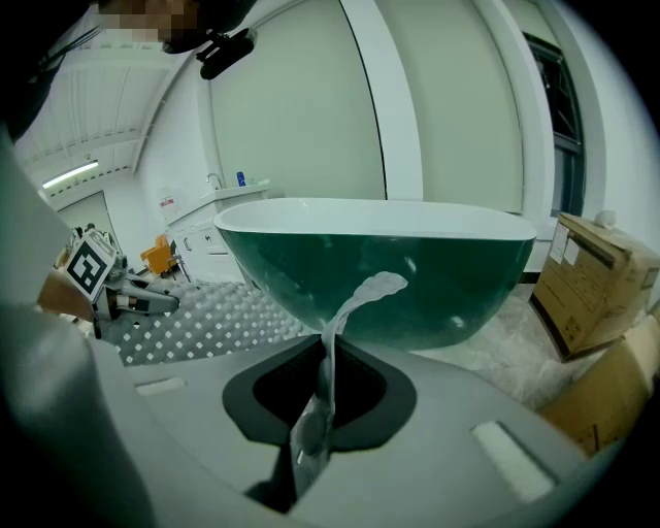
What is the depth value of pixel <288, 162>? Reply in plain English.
That's 106.3 centimetres.

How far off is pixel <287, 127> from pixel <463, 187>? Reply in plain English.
127.7 centimetres or so.

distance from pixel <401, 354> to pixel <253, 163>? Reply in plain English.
Around 157.7 centimetres.

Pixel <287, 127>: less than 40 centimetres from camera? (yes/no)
no

